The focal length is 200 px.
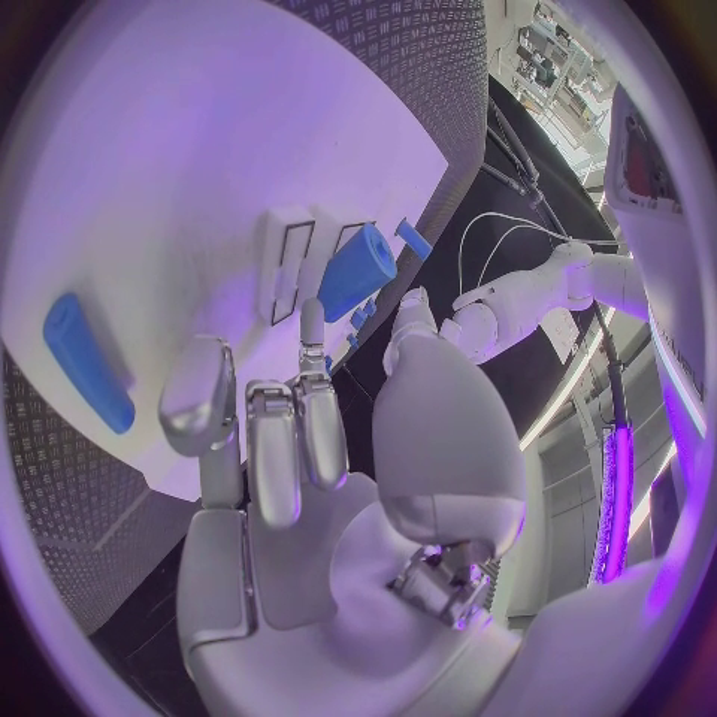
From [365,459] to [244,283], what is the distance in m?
1.080

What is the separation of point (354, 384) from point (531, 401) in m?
1.030

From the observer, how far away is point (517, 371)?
0.860 meters

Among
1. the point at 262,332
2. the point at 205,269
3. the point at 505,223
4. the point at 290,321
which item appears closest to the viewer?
the point at 205,269

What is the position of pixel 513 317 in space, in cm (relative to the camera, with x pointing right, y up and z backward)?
(29.5, 5.9, -29.5)

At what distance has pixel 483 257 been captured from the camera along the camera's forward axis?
60.5 centimetres

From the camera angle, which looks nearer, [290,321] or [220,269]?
[220,269]

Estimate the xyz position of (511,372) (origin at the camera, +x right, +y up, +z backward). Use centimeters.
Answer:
(85.6, -6.5, -87.4)

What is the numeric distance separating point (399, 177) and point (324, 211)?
0.319 ft

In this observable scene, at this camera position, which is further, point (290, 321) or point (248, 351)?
point (290, 321)

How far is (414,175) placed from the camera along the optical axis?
0.164 meters

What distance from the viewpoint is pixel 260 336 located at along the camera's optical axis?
0.441ft

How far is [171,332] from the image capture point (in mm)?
67

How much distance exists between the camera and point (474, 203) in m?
0.538

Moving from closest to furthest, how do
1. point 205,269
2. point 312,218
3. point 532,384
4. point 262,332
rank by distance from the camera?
point 205,269, point 312,218, point 262,332, point 532,384

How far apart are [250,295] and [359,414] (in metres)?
1.044

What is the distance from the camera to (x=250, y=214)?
70 mm

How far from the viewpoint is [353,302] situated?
0.133 m

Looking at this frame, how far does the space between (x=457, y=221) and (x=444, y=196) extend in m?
0.368

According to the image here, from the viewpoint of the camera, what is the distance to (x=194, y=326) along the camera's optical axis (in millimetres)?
78

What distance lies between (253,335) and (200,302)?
5.2 cm

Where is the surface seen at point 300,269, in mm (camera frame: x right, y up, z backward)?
(-28, 39, -105)

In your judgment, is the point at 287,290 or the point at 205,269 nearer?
the point at 205,269
